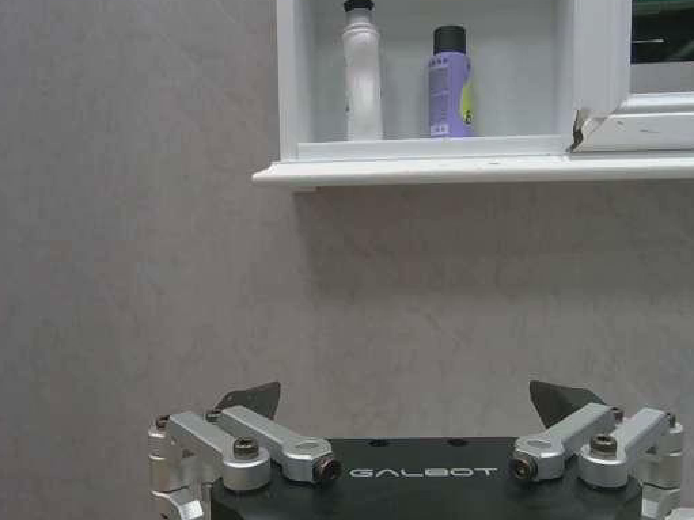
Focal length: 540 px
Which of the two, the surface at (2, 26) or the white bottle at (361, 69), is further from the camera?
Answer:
surface at (2, 26)
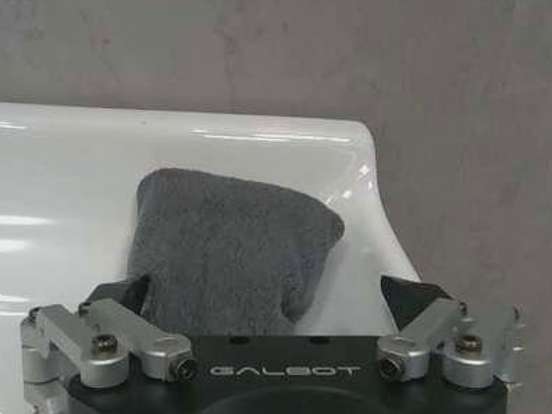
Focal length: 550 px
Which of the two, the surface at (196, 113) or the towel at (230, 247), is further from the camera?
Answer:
surface at (196, 113)
